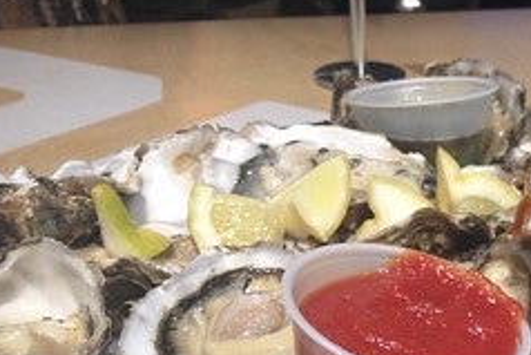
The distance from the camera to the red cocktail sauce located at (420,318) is 46.3 centimetres.
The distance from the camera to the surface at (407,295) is 46.4 centimetres.
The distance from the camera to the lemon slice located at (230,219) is 53.6 centimetres.
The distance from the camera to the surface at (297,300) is 46.0 centimetres.
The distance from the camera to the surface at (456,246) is 51.1 centimetres.
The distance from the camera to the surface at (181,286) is 49.7 centimetres.
